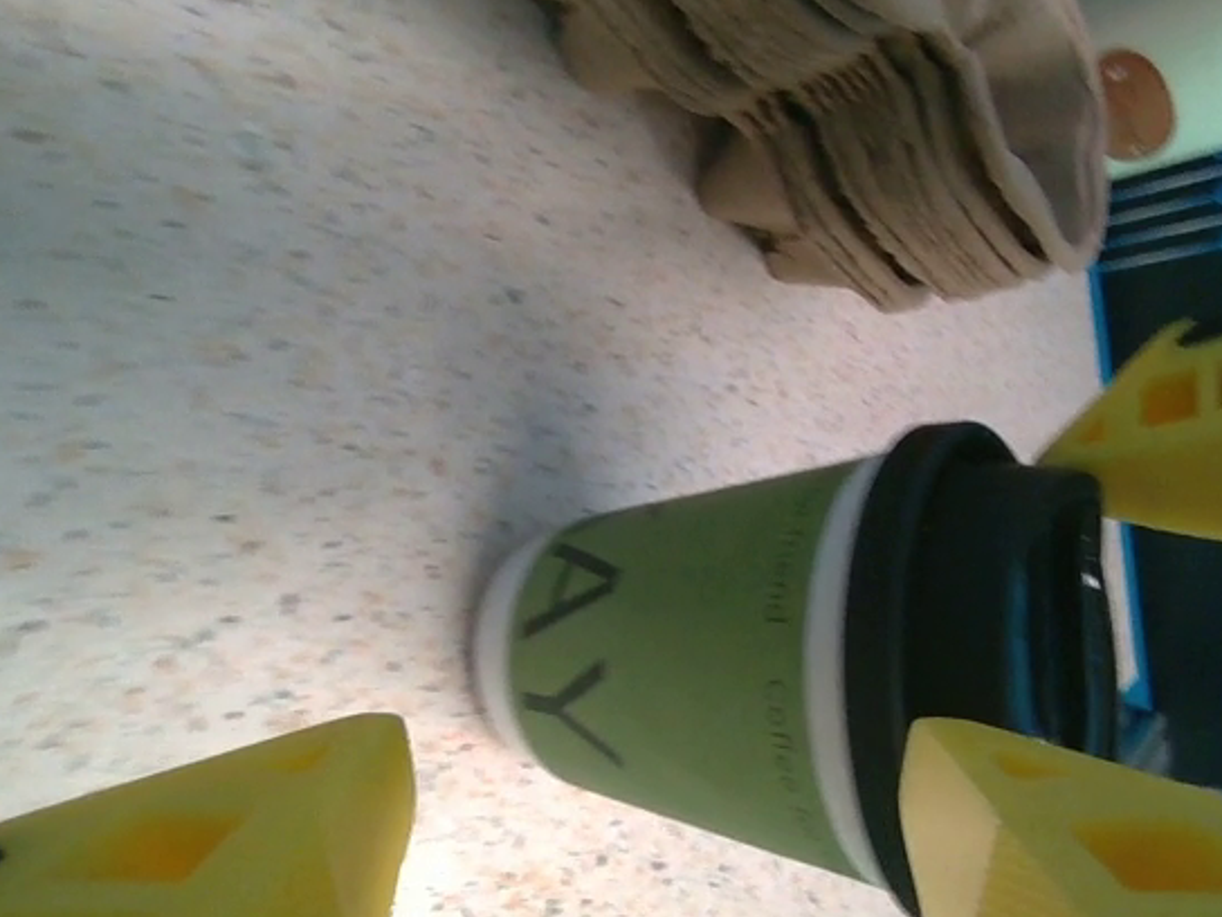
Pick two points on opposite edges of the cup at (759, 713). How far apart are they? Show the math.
True size ≈ 12.0 cm
Edge pixels: (552, 770), (1107, 619)
Size in the image = sqrt((1107 - 552)^2 + (770 - 619)^2) = 575 px
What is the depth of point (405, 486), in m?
0.202
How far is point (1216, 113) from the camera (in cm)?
40.9
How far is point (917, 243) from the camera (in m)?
0.253
